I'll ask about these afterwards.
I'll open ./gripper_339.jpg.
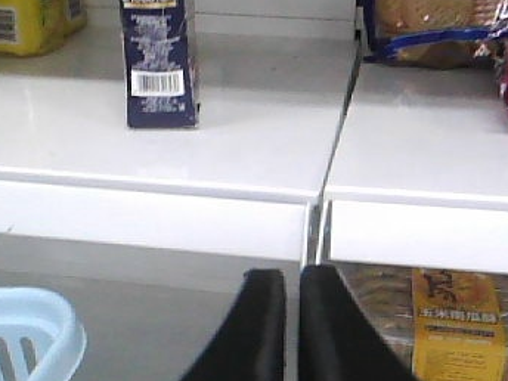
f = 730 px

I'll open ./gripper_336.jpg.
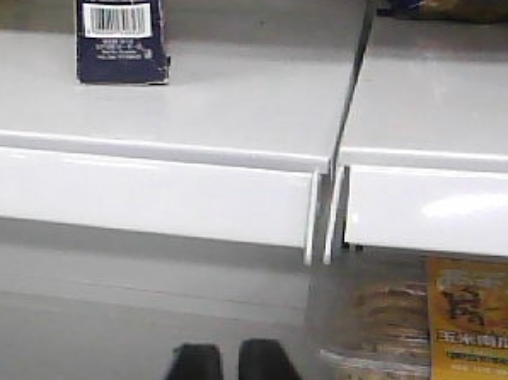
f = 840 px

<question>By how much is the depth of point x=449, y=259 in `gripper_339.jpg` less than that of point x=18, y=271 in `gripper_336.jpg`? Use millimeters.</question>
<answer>456 mm</answer>
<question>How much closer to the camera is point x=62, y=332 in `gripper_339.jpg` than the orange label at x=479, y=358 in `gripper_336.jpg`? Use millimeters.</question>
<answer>181 mm</answer>
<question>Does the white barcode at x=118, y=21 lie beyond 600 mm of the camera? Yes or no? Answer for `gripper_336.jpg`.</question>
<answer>No</answer>
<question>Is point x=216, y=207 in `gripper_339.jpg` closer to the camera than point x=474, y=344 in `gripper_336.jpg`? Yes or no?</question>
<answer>Yes</answer>
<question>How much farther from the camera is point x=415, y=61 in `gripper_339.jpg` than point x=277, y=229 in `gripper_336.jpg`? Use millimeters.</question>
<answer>245 mm</answer>
